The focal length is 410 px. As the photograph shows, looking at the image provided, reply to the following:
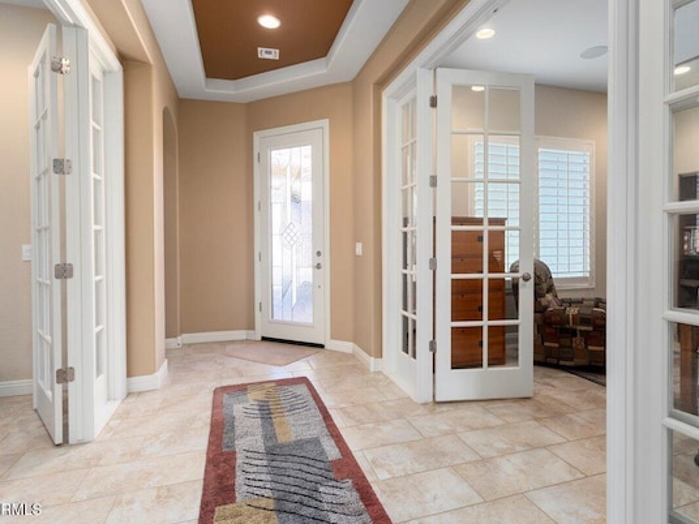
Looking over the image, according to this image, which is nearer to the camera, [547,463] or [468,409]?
[547,463]

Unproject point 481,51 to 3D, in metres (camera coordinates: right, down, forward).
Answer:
(1.21, -1.93, 3.69)

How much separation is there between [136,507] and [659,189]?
230 cm

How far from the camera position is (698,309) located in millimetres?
1131

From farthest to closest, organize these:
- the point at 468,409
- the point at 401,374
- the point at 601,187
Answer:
1. the point at 601,187
2. the point at 401,374
3. the point at 468,409

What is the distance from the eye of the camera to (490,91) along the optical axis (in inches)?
111

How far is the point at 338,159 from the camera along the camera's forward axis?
13.9 feet

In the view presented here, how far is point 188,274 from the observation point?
4.76 meters

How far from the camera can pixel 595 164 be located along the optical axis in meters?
4.74

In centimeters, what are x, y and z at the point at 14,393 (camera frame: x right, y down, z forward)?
(-246, 96, 316)

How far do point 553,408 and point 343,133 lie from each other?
307 centimetres

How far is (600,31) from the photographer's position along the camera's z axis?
330 cm

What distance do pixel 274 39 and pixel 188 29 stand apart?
2.40 ft

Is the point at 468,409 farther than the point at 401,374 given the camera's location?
No

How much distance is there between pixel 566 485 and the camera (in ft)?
6.17

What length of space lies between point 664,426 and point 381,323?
8.22 ft

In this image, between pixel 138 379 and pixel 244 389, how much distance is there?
78 cm

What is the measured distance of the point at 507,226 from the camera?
9.45 feet

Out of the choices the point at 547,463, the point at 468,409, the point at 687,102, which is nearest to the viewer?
the point at 687,102

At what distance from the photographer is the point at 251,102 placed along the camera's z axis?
4.83m

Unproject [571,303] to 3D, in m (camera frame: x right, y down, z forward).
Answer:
(2.18, 0.40, 3.95)

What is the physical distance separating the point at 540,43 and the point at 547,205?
1.77 meters

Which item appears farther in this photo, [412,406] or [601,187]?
[601,187]
